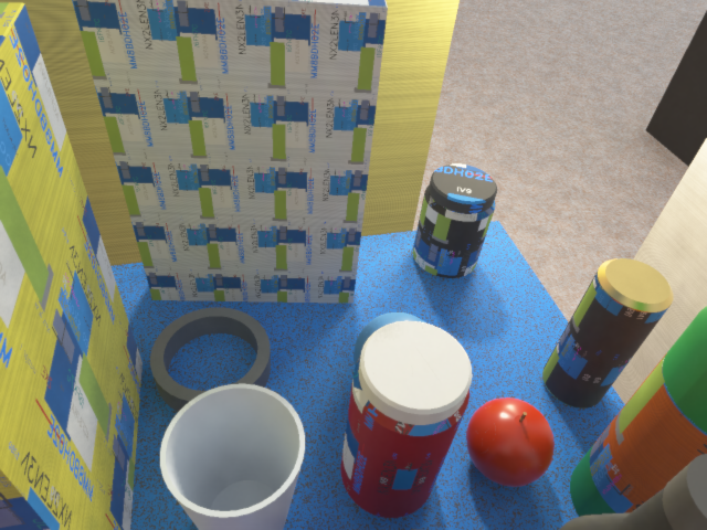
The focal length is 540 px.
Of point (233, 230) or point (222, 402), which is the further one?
point (233, 230)

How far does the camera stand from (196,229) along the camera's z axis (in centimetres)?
45.6

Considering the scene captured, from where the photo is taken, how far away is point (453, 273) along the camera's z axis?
0.555 metres

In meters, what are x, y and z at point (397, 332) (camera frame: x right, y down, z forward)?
(0.026, 0.041, 0.327)

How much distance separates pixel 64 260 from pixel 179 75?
15.1cm

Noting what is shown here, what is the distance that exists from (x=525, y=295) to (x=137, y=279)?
0.390 metres

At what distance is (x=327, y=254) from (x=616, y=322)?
23.8cm

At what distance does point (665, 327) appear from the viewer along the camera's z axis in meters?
0.754

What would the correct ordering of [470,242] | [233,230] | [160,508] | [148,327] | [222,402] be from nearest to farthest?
[222,402], [160,508], [233,230], [148,327], [470,242]

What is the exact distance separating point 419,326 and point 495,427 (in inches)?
4.46

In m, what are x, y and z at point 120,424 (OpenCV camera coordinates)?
(-0.159, 0.109, 0.370)

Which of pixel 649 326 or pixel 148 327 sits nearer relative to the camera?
pixel 649 326

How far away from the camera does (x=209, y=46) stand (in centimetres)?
35.0

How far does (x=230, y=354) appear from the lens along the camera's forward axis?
478 mm

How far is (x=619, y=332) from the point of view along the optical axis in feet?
1.290

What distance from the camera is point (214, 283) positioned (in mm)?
503

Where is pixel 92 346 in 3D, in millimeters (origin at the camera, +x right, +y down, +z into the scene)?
(-154, 48, 320)

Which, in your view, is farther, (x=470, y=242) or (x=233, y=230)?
(x=470, y=242)

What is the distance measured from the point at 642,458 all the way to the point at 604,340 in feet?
0.319

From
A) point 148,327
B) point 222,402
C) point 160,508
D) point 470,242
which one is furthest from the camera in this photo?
point 470,242

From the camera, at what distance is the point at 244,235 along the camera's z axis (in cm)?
46.4

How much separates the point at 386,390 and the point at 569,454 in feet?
0.734

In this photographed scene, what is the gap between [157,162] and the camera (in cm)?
40.9
